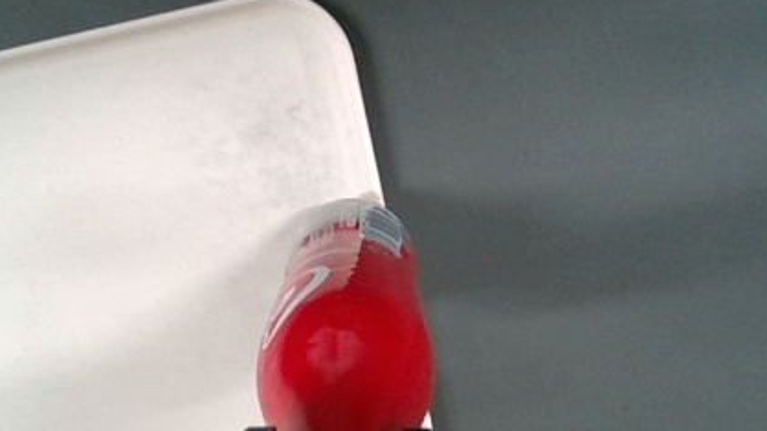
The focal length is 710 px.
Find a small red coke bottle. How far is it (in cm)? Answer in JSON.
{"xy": [344, 345], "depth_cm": 17.9}
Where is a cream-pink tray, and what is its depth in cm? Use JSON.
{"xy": [17, 336], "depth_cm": 34.0}
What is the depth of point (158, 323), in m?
0.338
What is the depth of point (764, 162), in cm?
31.7
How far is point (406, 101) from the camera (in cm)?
31.1
